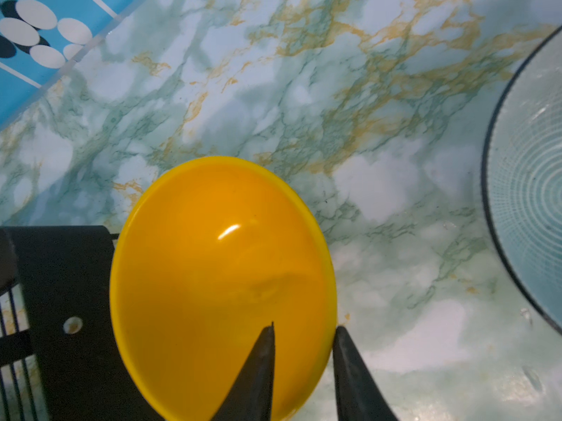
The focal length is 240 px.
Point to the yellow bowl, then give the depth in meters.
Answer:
(216,278), 0.145 meters

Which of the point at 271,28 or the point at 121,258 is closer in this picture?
the point at 121,258

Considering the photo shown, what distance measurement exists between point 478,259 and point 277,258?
10.9 cm

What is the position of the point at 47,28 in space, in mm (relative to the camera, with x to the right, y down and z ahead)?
(-223, -163, 239)

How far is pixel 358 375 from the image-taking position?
0.224 feet

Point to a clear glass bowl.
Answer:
(560, 197)

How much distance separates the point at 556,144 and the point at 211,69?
217 millimetres

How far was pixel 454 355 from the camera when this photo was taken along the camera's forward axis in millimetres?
123

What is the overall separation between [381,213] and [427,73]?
0.271 ft

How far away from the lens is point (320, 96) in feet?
0.507

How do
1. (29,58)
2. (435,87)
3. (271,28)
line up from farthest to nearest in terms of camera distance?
(29,58), (271,28), (435,87)

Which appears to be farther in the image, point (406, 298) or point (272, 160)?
point (272, 160)

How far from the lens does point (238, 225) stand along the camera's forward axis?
14.4 centimetres

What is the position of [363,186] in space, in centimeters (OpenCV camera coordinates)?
(5.2, -1.4, 14.2)

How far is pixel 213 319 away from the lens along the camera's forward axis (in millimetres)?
137

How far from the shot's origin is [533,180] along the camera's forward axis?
0.353 ft

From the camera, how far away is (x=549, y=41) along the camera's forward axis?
68mm

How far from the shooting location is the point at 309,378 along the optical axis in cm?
8.9

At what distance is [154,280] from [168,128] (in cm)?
11.9
